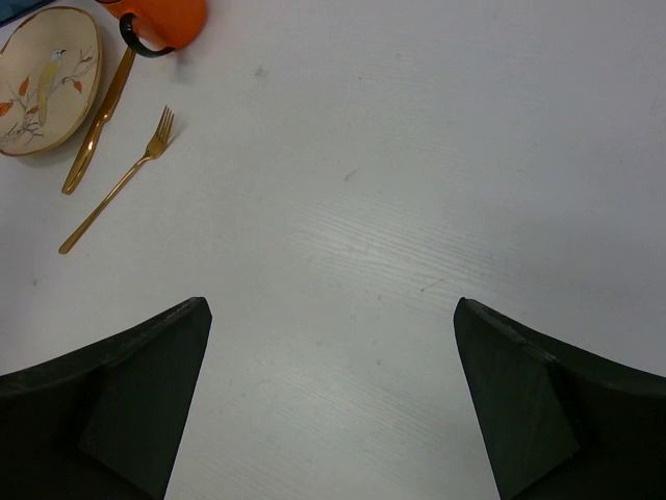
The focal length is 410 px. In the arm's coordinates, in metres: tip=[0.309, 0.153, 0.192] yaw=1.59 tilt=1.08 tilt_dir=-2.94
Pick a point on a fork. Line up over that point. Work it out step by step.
Fork: at (158, 145)
Spot straight below the gripper: (410, 319)
Gap right in the picture ≈ -0.263 m
Gap up in the picture ≈ 0.189 m
Picture right, in the arm's axes = (cos(yaw), sin(yaw)) = (cos(1.59), sin(1.59)) = (-0.019, 1.000)
Picture up, in the arm's axes = (-sin(yaw), cos(yaw)) = (-1.000, -0.019)
Move = gap right × picture right + gap up × picture up = -0.263 × (-0.019, 1.000) + 0.189 × (-1.000, -0.019) = (-0.184, -0.267) m
Goal = tip + move = (0.309, 0.153) + (-0.184, -0.267) = (0.125, -0.114) m
Length of the move = √((-0.184)² + (-0.267)²) = 0.324 m
Lined up already (within 0.02 m)? 0.324 ≥ 0.02, so no
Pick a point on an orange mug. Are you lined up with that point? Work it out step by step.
Orange mug: at (170, 23)
Spot straight below the gripper: (410, 319)
Gap right in the picture ≈ -0.229 m
Gap up in the picture ≈ 0.304 m
Picture right, in the arm's axes = (cos(yaw), sin(yaw)) = (cos(1.59), sin(1.59)) = (-0.019, 1.000)
Picture up, in the arm's axes = (-sin(yaw), cos(yaw)) = (-1.000, -0.019)
Move = gap right × picture right + gap up × picture up = -0.229 × (-0.019, 1.000) + 0.304 × (-1.000, -0.019) = (-0.300, -0.235) m
Goal = tip + move = (0.309, 0.153) + (-0.300, -0.235) = (0.009, -0.082) m
Length of the move = √((-0.300)² + (-0.235)²) = 0.381 m
Lined up (within 0.02 m)? 0.381 ≥ 0.02, so no
